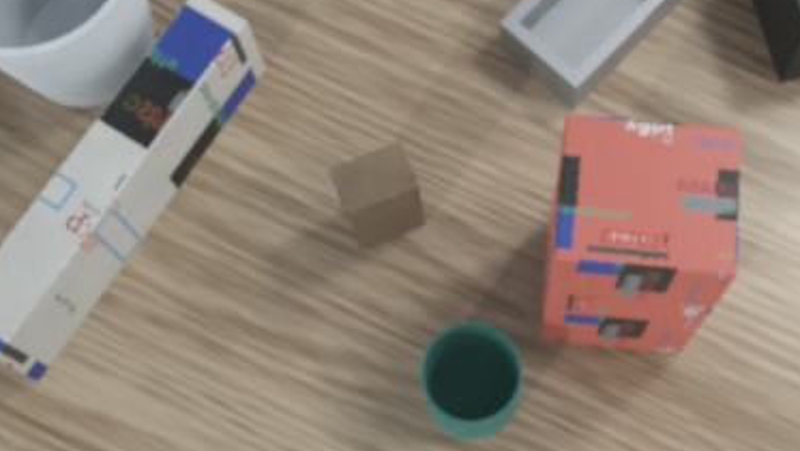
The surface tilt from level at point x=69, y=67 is 82°.
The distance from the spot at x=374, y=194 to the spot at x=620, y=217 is 5 inches.
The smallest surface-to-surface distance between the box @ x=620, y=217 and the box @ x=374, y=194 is 2 inches.
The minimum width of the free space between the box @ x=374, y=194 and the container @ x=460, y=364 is 2 inches.
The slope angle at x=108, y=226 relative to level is 89°.
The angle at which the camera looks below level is 74°.
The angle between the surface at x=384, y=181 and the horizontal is 0°.
